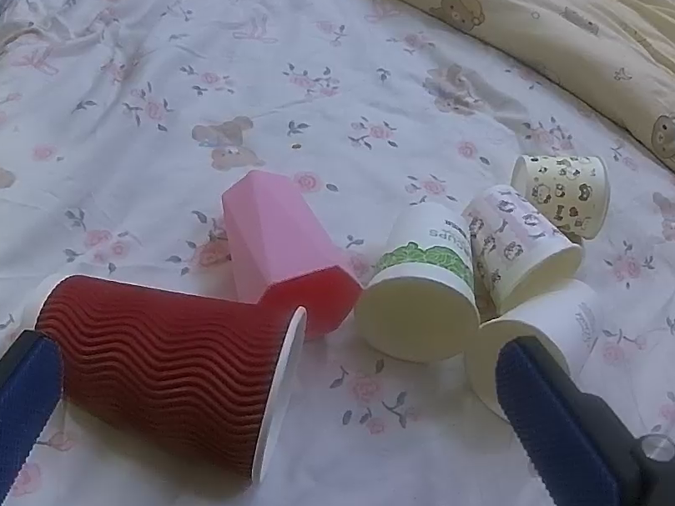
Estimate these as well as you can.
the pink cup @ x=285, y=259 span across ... 5.9 cm
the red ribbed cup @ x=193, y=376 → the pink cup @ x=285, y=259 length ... 8.5 cm
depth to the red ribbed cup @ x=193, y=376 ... 20.1 cm
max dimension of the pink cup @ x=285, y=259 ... 10.6 cm
